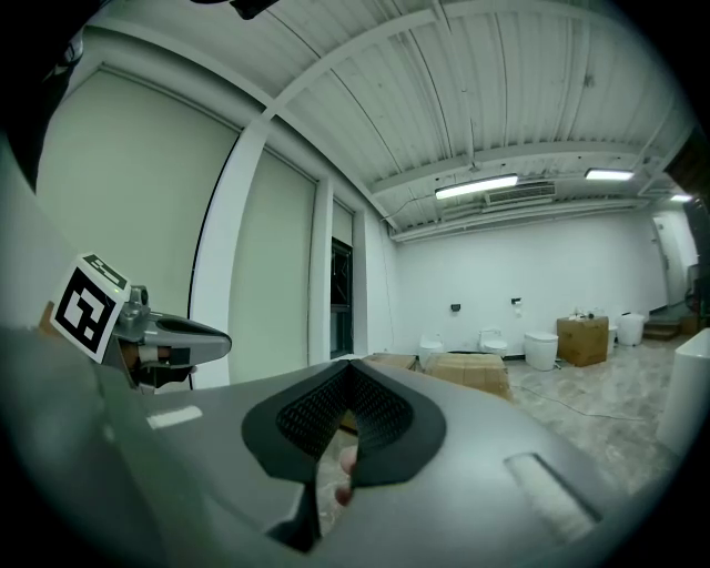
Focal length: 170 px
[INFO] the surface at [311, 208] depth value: 176.9 cm
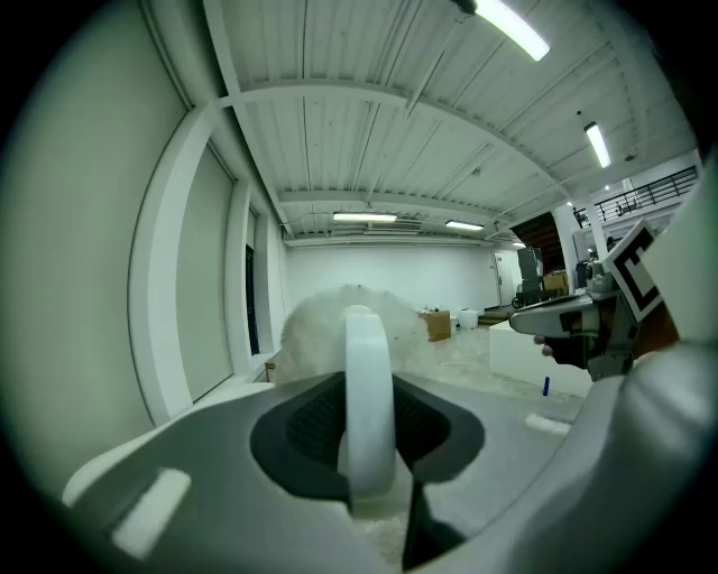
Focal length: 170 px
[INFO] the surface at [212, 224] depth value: 120.2 cm
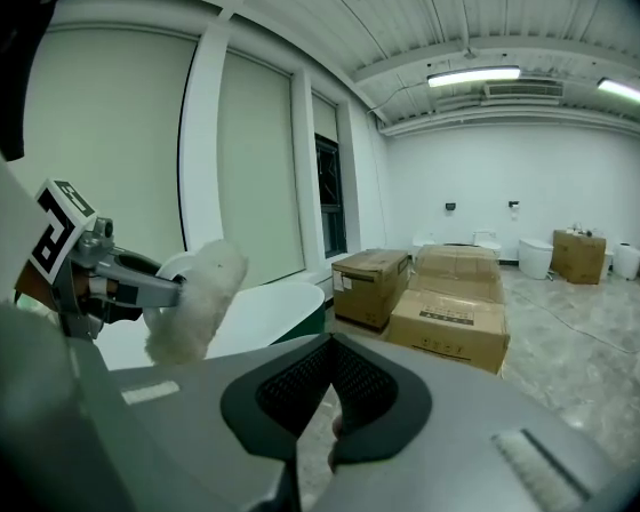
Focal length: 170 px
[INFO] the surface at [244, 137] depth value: 115.4 cm
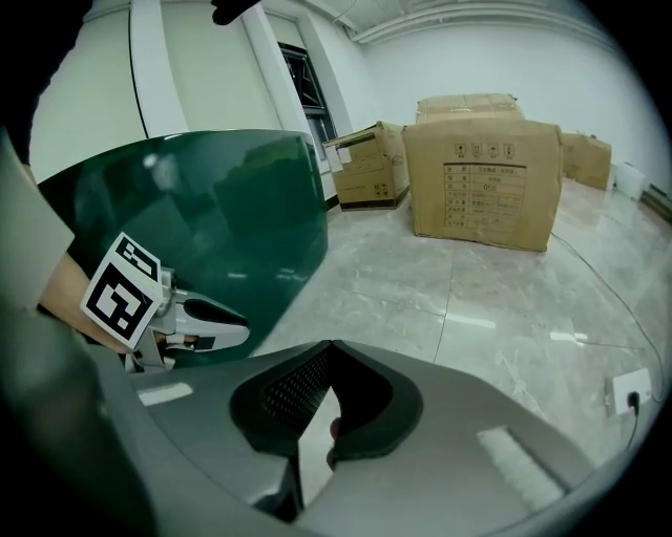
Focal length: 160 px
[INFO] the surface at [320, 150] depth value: 165.0 cm
